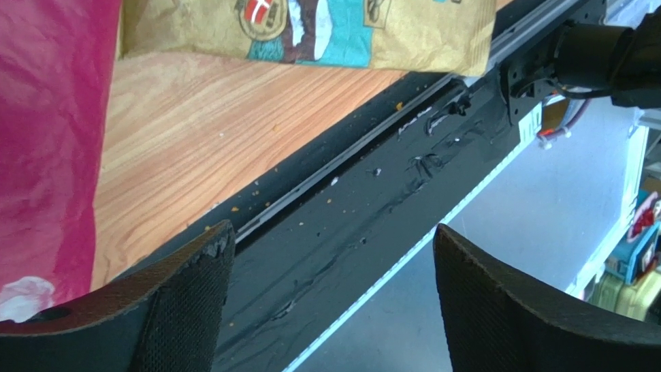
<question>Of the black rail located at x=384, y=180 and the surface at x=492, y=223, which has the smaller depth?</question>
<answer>black rail located at x=384, y=180</answer>
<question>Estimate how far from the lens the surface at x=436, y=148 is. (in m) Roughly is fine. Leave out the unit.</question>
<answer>0.39</answer>
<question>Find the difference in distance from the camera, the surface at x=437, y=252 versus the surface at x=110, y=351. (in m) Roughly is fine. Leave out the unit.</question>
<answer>0.07</answer>
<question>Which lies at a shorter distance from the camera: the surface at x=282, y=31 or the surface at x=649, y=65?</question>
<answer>surface at x=282, y=31</answer>
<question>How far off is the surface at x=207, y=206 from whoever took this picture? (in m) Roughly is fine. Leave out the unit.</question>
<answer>0.26</answer>
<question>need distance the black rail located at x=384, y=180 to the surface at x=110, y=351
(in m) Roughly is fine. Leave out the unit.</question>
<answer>0.30</answer>
